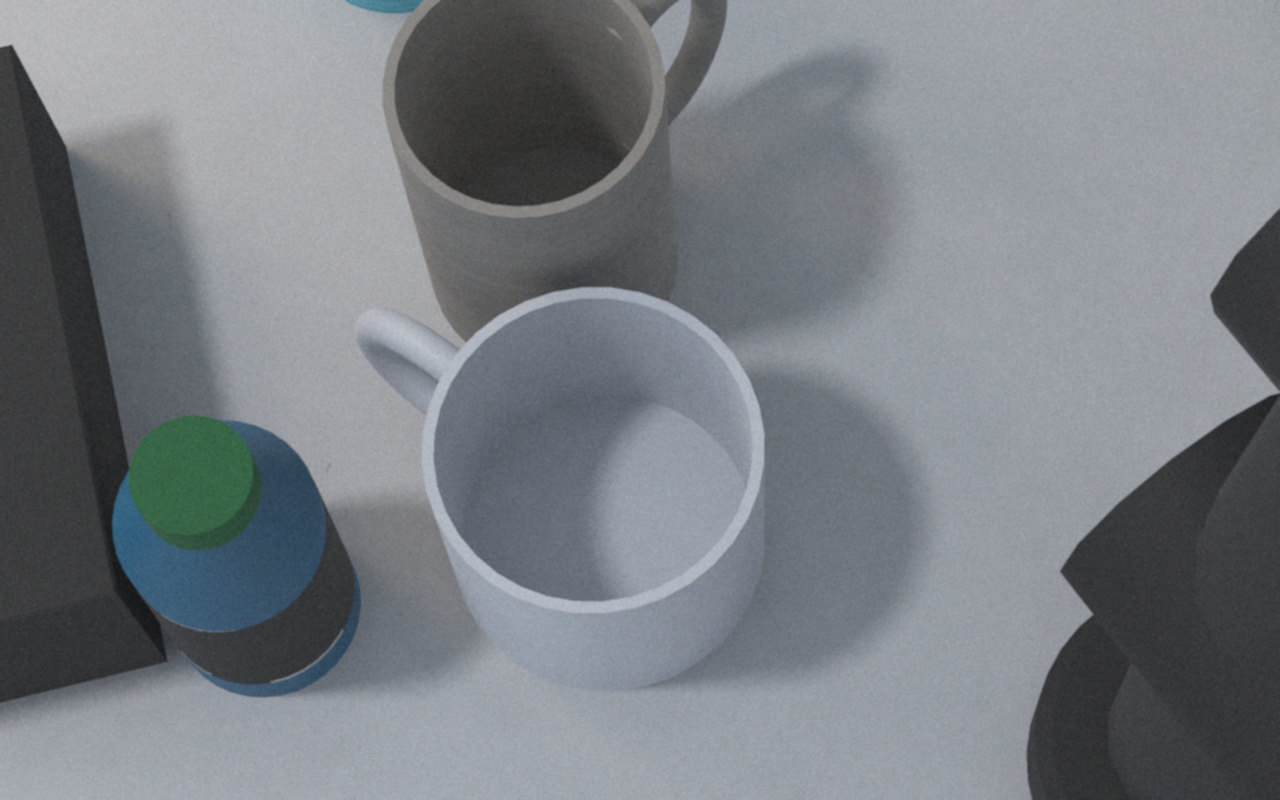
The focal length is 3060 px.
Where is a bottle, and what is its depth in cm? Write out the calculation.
Location: (237, 555)
Edges: (152, 610), (321, 497)
Size in pixels = sqrt((321 - 152)^2 + (610 - 497)^2) = 203 px
Real size ≈ 5.0 cm
Distance from the camera = focal length * real size / size in pixels = 3060 * 5.0 / 203 = 75.4 cm
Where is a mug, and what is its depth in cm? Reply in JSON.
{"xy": [588, 479], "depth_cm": 84.7}
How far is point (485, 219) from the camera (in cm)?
75.7
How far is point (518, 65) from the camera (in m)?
0.827
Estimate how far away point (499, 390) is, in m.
0.818
